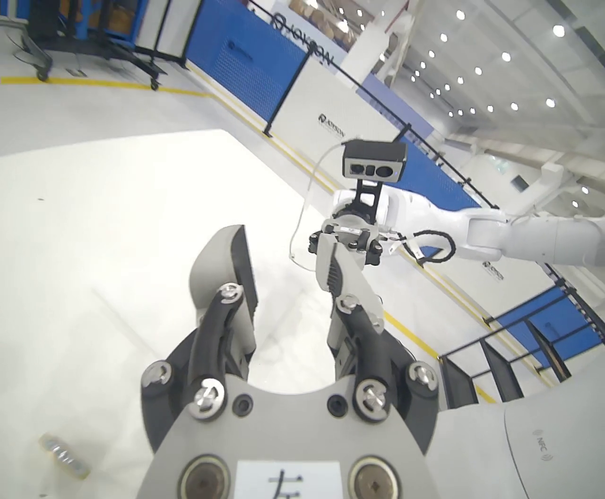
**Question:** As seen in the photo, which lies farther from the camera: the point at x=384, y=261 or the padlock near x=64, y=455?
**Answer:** point at x=384, y=261

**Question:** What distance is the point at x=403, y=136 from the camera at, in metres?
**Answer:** 2.57

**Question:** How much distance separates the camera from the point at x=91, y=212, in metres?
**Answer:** 0.30

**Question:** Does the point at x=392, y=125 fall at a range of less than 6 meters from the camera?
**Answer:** Yes.

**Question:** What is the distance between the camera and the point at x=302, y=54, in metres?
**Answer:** 2.45

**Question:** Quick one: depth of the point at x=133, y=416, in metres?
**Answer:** 0.21

